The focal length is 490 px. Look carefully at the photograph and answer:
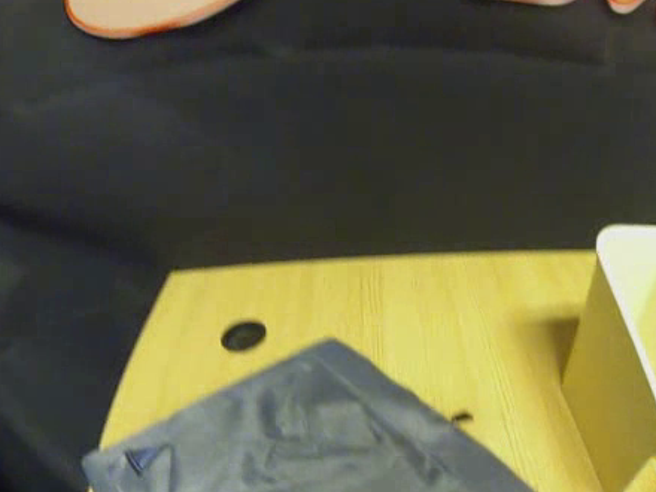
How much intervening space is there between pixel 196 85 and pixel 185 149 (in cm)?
9.4

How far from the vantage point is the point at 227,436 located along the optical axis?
1.268ft

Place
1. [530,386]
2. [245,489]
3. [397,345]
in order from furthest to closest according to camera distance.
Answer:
[397,345]
[530,386]
[245,489]

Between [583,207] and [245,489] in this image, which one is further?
[583,207]

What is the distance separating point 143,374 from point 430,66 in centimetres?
49.4

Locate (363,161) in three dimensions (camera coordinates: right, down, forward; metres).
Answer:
(0.037, -0.114, 0.570)

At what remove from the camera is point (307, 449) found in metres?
0.359

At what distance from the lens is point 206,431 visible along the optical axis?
397 mm

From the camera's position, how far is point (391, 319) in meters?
0.529

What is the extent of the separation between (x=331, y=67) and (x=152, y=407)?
1.446ft

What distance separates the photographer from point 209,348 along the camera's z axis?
0.538 meters

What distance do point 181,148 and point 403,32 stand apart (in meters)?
0.293

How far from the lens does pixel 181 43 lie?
47.5 cm

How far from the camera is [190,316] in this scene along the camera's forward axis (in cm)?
59.9

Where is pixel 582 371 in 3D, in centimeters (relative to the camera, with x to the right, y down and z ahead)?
(21.3, 12.0, 34.8)

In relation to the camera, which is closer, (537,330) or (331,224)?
(537,330)

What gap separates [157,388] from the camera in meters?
0.498

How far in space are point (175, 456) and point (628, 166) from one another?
63.4cm

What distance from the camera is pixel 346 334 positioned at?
1.705 ft

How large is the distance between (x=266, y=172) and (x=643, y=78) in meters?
0.462

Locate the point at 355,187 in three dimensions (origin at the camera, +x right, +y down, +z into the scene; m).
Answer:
(0.031, -0.083, 0.594)

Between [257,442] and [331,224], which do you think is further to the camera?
[331,224]

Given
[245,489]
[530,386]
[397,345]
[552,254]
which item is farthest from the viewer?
[552,254]
